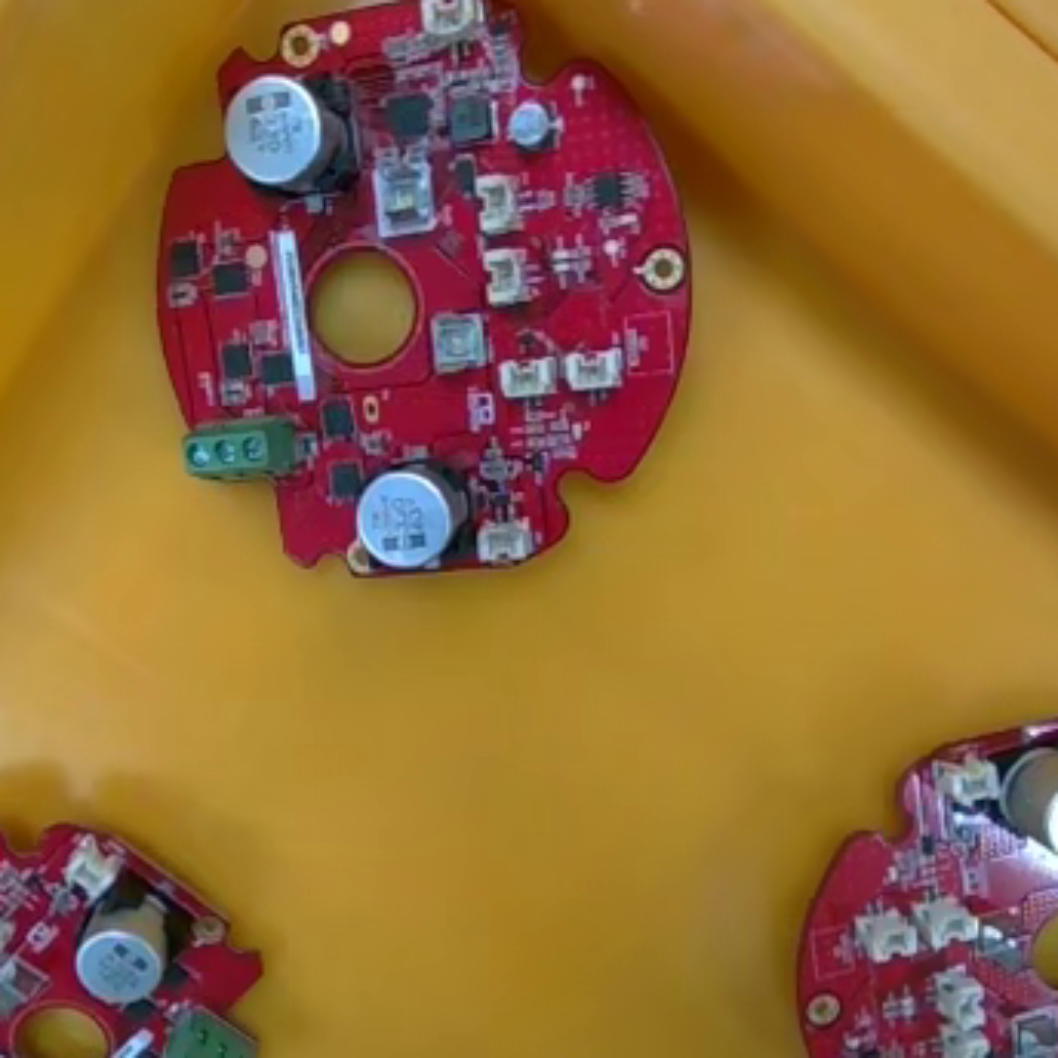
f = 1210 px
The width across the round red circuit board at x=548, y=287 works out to 0.09 metres.
